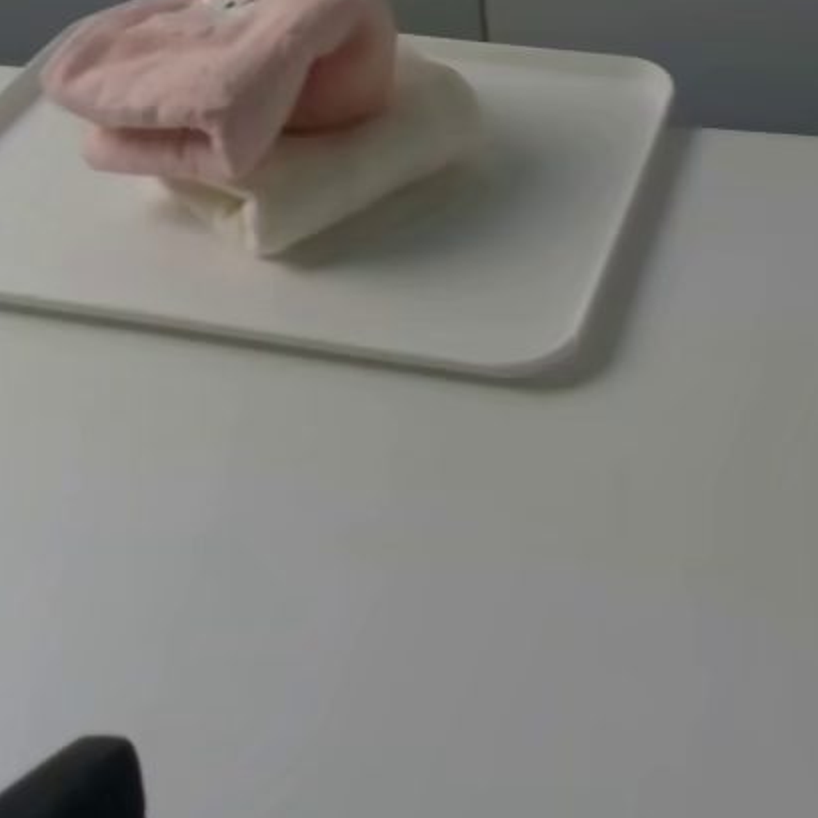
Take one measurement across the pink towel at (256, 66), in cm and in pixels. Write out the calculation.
Actual size ≈ 14.8 cm
Edges: (88, 119), (392, 24)
Apparent size = √((392 − 88)² + (119 − 24)²) = 318 px
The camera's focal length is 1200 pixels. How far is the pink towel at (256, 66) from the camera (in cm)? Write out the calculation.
Distance from the camera = focal length × actual size ÷ apparent size = 1200 × 14.8 ÷ 318 = 55.8 cm
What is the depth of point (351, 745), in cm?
40.9
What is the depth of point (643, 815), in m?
0.388
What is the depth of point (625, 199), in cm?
60.8
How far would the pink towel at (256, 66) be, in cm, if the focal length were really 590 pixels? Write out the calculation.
Distance from the camera = focal length × actual size ÷ apparent size = 590 × 14.8 ÷ 318 = 27.5 cm
